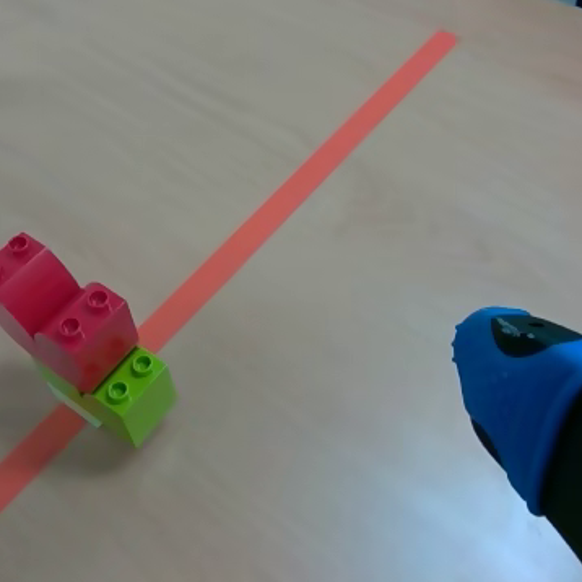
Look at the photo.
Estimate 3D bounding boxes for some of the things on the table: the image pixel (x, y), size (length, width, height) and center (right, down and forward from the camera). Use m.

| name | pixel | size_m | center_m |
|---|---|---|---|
| green toy brick | [134, 399] | [0.038, 0.020, 0.064] | [-0.073, 0.059, 0.304] |

